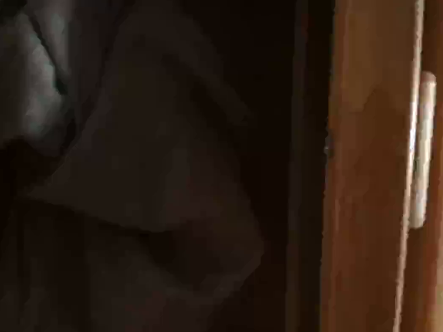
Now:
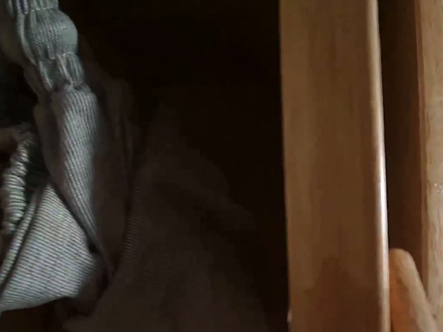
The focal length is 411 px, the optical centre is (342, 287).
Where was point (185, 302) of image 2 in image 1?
[162, 176]
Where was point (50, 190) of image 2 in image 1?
[23, 16]
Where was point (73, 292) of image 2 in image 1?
[33, 133]
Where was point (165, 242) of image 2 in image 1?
[144, 100]
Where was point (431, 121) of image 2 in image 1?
out of view
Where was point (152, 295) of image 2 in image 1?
[125, 160]
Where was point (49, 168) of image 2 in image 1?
out of view
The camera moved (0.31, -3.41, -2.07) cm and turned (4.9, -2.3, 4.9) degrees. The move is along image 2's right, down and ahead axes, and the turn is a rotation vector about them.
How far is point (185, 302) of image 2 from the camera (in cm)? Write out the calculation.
Same point in image 1: (162, 176)
Lens distortion: too large to triangulate
Depth ~ 20.1 cm
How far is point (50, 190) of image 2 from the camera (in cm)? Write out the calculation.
Same point in image 1: (23, 16)
Lens distortion: too large to triangulate
Depth ~ 14.5 cm
